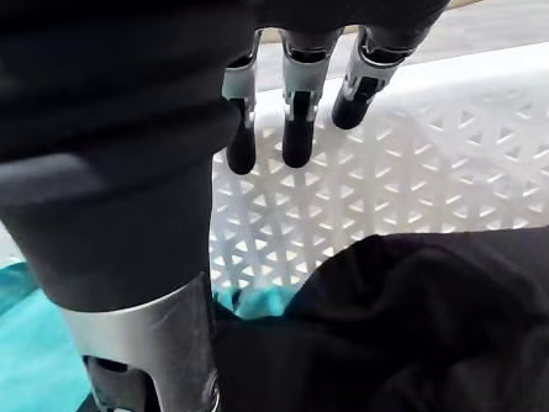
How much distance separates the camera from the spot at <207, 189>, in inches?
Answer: 2.5 in
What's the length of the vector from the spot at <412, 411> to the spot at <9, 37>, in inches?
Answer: 5.8 in
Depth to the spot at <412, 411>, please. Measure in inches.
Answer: 5.1 in
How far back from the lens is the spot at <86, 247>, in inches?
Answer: 2.1 in
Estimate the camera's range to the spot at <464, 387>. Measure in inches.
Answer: 5.1 in
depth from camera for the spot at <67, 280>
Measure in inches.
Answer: 2.3 in
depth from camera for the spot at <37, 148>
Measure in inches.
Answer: 1.8 in
